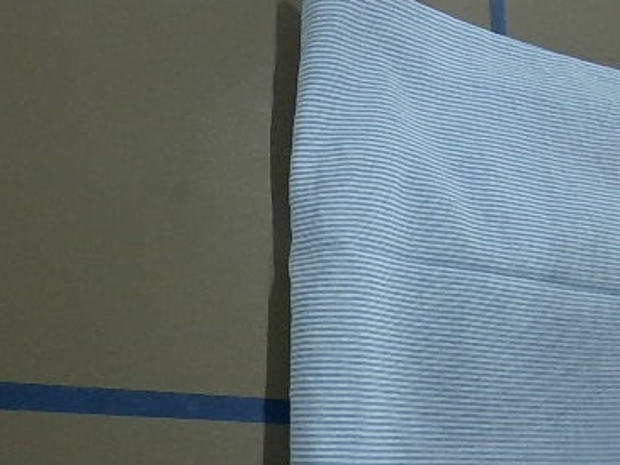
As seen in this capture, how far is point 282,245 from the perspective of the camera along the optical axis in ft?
1.137

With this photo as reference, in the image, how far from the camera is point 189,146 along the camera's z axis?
337mm

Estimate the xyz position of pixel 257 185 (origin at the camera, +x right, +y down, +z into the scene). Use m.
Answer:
(-0.023, -0.021, 0.347)

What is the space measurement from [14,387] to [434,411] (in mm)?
177

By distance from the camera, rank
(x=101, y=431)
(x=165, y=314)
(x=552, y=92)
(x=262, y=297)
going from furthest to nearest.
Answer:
(x=552, y=92) → (x=262, y=297) → (x=165, y=314) → (x=101, y=431)

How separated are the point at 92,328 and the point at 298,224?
0.330ft

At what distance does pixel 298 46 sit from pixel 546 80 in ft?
0.470

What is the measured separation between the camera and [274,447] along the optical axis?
323mm

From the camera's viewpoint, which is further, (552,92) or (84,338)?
(552,92)

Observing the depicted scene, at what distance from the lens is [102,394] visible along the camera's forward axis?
0.296m

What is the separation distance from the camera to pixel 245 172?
346 mm

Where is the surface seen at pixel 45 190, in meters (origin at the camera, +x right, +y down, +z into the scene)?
(-0.105, -0.016, 0.304)

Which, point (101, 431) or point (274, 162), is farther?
point (274, 162)

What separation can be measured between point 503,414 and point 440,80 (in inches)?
6.44

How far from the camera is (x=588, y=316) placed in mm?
408

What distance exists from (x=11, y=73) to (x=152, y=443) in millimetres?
158

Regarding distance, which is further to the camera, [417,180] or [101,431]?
[417,180]

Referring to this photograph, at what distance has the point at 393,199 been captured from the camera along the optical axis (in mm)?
372

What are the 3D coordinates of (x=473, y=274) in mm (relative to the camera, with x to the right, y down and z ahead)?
(76, 19, 382)

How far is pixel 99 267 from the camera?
1.007 ft

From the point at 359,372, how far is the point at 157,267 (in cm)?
9.5

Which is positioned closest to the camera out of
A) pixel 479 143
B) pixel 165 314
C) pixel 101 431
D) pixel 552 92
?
pixel 101 431

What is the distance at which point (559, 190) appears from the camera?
0.419 m
